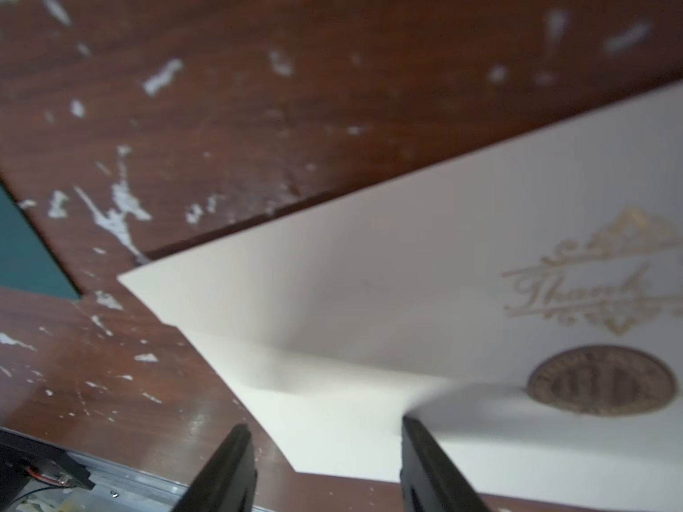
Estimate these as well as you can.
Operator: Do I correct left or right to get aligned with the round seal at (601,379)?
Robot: right
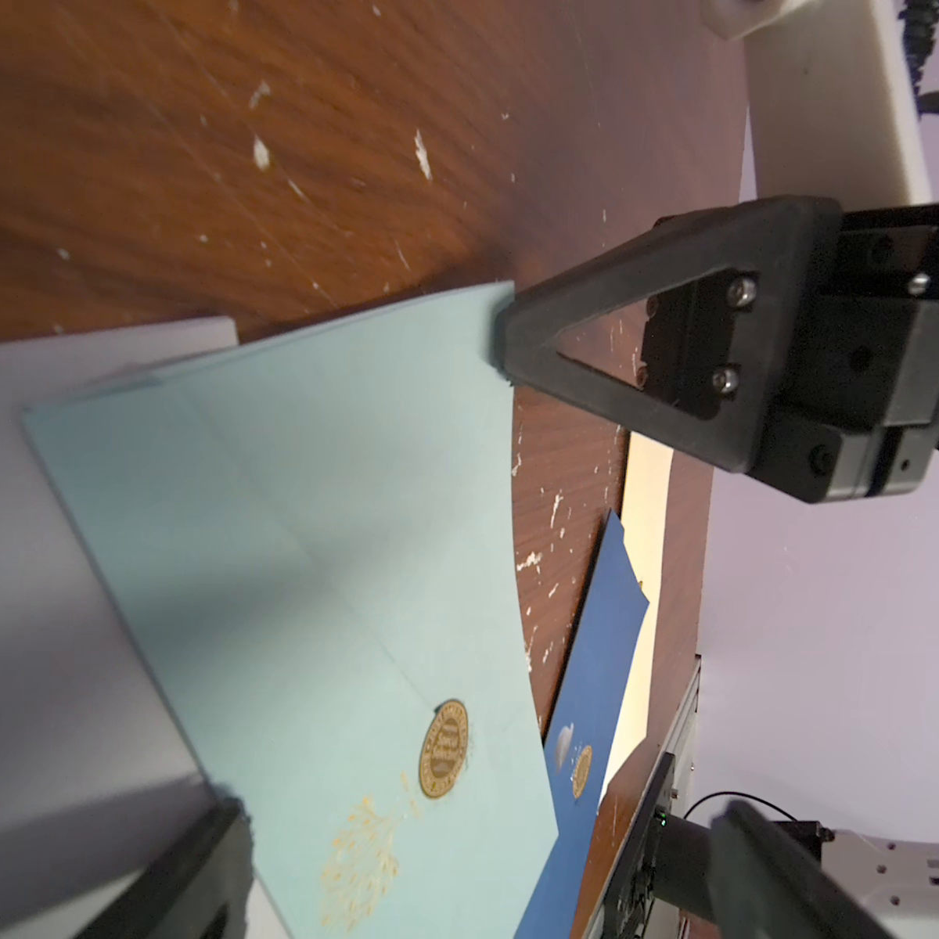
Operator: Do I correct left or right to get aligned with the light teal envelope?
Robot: left
